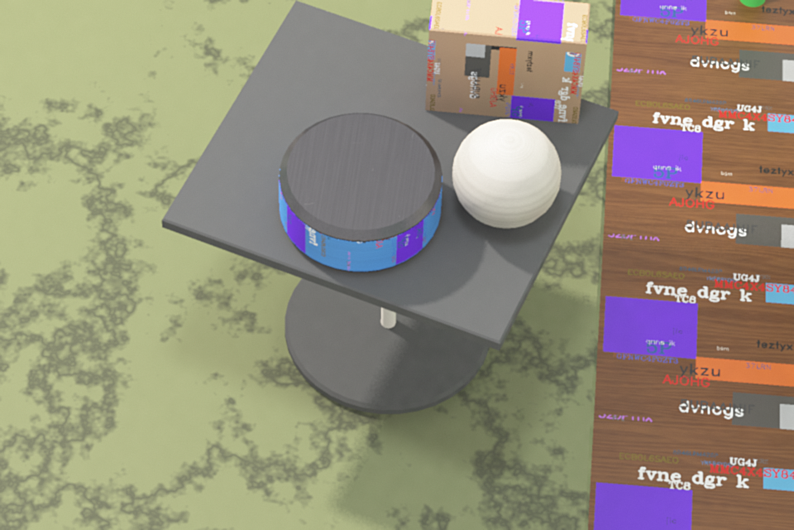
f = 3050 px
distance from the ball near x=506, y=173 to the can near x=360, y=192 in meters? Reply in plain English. They're about 0.08 m apart.
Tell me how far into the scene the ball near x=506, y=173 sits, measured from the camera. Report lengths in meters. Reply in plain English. I'd say 1.56 m.
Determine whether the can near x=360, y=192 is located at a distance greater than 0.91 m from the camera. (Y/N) Y
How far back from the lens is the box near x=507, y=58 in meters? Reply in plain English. 1.61 m or so.
